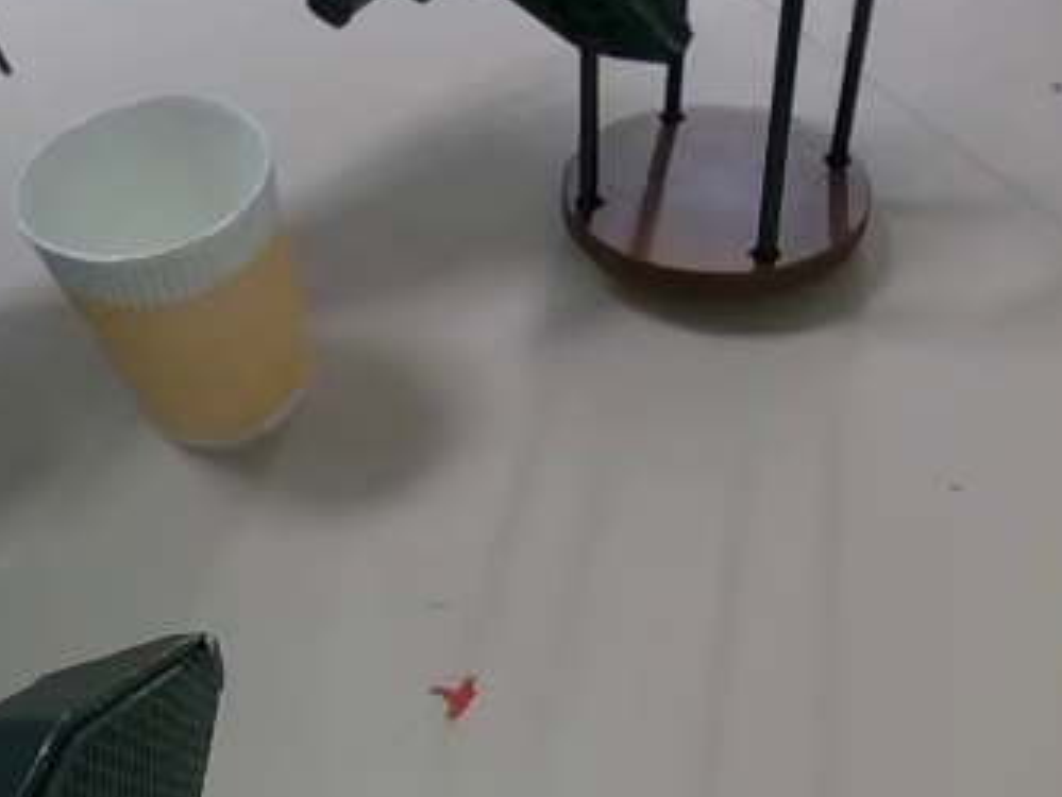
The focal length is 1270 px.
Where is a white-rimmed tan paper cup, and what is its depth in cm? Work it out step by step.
Location: (151, 215)
Endpoints: (98, 116), (294, 402)
Size in pixels = √((294 − 98)² + (402 − 116)²) = 347 px
True size ≈ 10.1 cm
Distance from the camera = focal length × true size / size in pixels = 1270 × 10.1 / 347 = 37.0 cm
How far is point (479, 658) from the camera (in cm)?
33.9
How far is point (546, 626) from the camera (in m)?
0.343
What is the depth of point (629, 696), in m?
0.329
